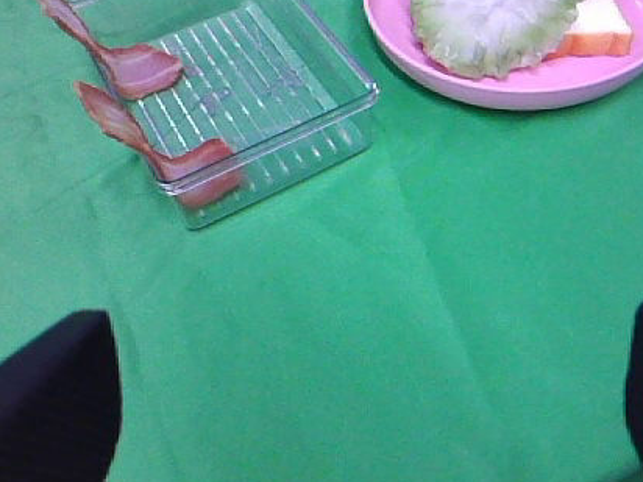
1. distance camera the point at (242, 155)
0.41 m
2. The point at (497, 420) and the point at (305, 145): which one is nearer to the camera?
The point at (497, 420)
3. So how far away from us is the point at (380, 336) in this picture?
0.39 m
